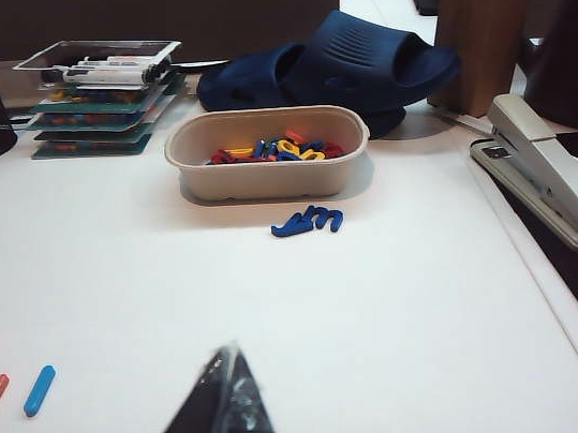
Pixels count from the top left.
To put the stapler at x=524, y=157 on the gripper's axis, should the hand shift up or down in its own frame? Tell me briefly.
Shift down.
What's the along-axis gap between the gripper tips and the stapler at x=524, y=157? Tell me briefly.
Estimated 311 mm.
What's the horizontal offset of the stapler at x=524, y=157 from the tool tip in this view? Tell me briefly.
Just about 218 mm to the right.
